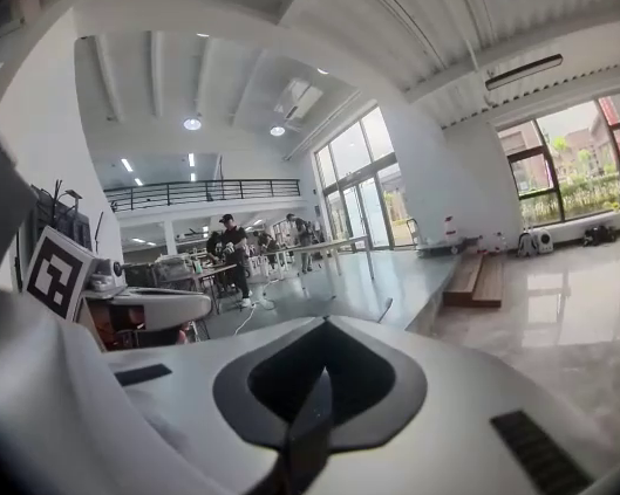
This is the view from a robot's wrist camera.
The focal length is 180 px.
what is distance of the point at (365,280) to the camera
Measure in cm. Estimated at 264.3 cm.
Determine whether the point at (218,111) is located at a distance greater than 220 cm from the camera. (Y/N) Y
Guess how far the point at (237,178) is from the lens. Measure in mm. Approximately 5303 mm.
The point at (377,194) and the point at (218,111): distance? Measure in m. Approximately 5.418 m.
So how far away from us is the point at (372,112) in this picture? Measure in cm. The point at (372,112) sits about 375.8 cm away.
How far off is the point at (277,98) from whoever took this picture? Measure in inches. It's about 160.9 in away.
